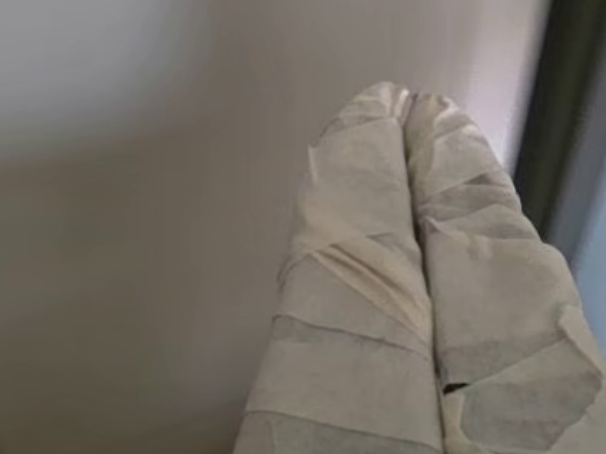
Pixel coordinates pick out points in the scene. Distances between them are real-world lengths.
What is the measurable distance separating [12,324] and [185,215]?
0.172m

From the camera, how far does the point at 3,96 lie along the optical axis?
609mm

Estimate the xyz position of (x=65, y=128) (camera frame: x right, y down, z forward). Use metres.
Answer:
(-0.164, -0.069, 0.650)

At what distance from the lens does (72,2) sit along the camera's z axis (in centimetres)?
57.5

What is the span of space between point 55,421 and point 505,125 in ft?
1.676

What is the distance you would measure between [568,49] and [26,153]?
1.514 feet

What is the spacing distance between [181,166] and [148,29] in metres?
0.140

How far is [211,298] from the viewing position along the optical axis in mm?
873

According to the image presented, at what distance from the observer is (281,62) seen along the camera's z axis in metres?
0.682

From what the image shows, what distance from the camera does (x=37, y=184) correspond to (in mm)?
679

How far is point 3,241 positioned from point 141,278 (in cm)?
13.5

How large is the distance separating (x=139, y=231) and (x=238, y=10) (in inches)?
8.57

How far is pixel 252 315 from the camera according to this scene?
906mm

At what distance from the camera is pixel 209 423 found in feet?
3.443

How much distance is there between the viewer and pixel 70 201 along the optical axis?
2.315ft

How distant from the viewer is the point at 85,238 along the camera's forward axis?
744 millimetres

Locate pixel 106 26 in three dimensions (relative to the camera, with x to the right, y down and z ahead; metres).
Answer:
(-0.126, -0.129, 0.598)

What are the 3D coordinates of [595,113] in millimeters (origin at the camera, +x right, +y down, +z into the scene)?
(248, -97, 795)
